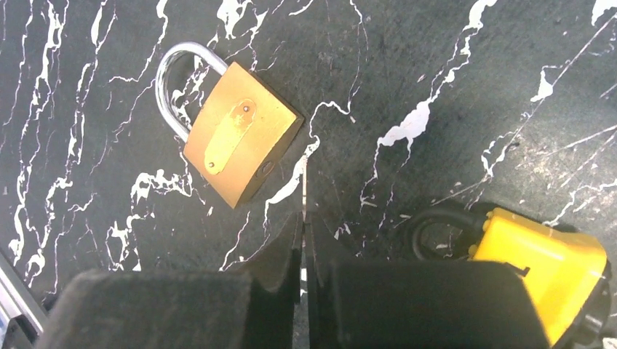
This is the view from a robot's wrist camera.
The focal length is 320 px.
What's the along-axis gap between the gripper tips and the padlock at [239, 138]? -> Approx. 0.042 meters.
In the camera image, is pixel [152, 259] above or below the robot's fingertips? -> Below.
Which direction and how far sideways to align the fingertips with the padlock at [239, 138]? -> 0.029 meters to the left.
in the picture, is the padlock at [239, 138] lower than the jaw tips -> No.
